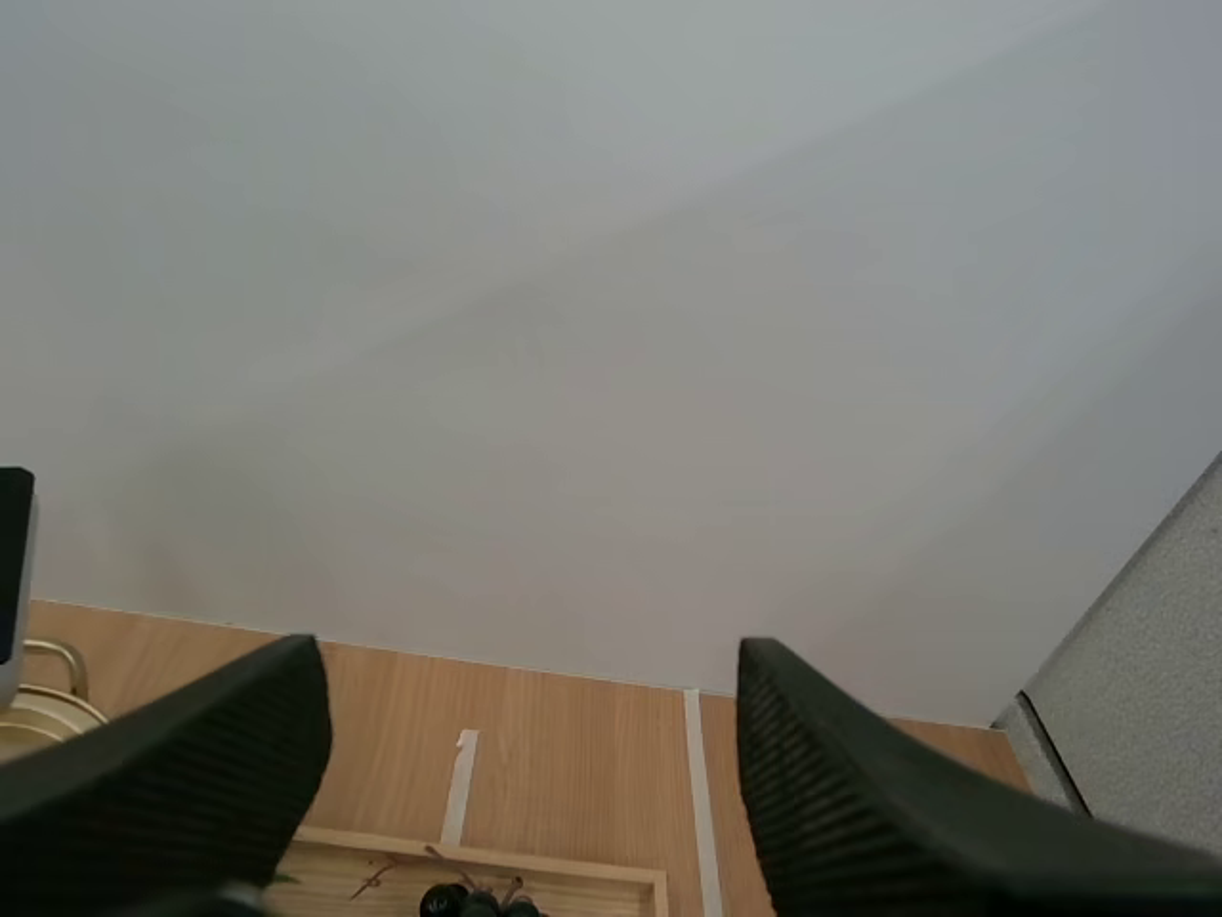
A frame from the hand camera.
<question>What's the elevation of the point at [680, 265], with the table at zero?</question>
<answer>33.2 cm</answer>
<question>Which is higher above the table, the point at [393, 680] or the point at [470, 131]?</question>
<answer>the point at [470, 131]</answer>
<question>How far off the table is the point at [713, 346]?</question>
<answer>29.1 cm</answer>
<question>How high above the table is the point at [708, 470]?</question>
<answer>21.0 cm</answer>
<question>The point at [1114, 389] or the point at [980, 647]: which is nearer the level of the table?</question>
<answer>the point at [980, 647]</answer>
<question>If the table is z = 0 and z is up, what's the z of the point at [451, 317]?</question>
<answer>28.0 cm</answer>
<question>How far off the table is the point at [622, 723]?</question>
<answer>0.0 cm</answer>
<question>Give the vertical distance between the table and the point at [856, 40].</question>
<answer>44.4 cm</answer>
